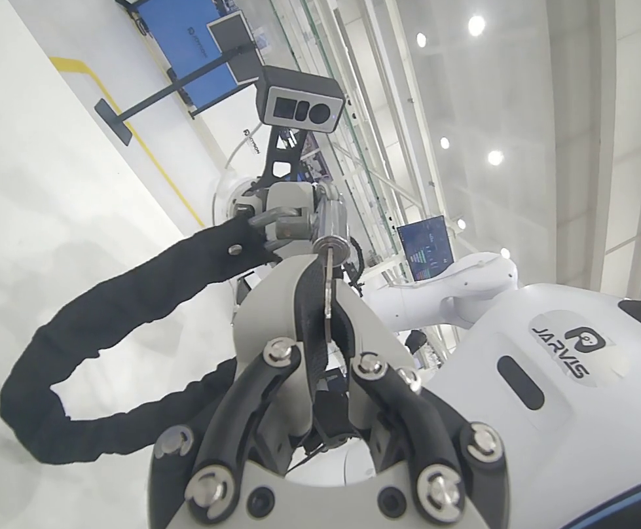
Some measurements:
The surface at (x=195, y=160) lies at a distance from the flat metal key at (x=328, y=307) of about 4.03m.
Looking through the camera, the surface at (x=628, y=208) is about 3.94m away.
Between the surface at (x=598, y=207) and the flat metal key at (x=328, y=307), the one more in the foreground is the flat metal key at (x=328, y=307).
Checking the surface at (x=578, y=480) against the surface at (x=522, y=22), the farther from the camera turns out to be the surface at (x=522, y=22).
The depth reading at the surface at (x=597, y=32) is 3.30m.
